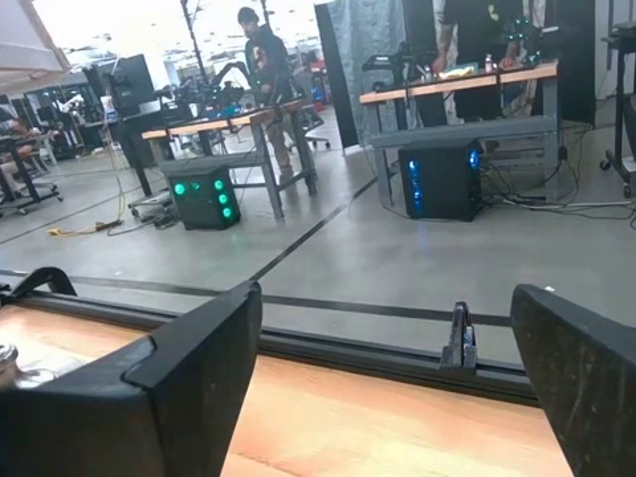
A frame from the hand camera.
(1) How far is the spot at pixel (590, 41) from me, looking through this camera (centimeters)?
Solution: 334.8 centimeters
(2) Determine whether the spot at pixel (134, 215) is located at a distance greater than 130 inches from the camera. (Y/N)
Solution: Y
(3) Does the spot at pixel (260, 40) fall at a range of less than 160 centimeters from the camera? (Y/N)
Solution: N
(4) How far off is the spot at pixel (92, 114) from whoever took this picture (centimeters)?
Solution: 478.4 centimeters
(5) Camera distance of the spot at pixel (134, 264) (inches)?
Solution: 130.3 inches
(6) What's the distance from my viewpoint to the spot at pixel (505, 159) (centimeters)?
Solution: 315.4 centimeters
